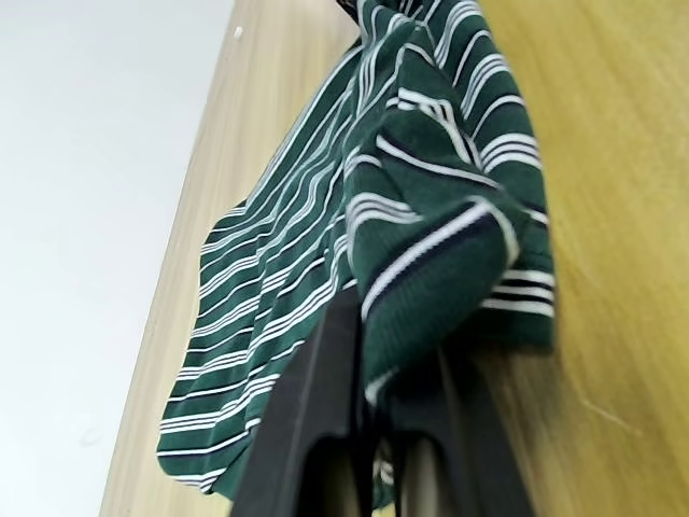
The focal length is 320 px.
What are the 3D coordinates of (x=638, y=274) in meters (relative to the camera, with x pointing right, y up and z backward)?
(0.065, 0.001, -0.074)

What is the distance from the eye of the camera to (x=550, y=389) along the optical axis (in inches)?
3.17

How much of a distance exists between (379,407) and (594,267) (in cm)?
6.4

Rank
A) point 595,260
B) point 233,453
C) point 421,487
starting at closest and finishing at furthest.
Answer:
point 421,487
point 595,260
point 233,453

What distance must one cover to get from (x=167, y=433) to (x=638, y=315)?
27.7 cm

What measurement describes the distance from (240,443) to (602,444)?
0.528 ft

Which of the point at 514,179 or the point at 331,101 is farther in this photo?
the point at 331,101

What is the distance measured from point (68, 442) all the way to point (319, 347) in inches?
25.24

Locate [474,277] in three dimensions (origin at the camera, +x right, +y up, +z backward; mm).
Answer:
(23, 0, -61)

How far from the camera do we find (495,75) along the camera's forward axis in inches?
4.42

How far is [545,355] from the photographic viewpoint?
82mm

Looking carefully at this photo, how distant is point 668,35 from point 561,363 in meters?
0.090

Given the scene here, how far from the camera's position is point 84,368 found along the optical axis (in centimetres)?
51.6

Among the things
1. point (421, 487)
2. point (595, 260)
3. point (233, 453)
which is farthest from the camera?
point (233, 453)

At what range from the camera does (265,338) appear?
0.185 m

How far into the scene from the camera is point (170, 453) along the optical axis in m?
0.224

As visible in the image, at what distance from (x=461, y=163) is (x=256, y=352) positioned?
0.150 meters

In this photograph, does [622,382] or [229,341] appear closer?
[622,382]

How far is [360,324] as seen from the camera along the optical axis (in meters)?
0.069

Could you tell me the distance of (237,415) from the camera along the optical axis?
0.184 metres

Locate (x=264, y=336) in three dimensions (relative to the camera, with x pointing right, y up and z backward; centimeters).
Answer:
(-5.0, -3.5, -18.7)

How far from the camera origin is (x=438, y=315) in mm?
60

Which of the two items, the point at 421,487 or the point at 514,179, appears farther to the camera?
the point at 514,179
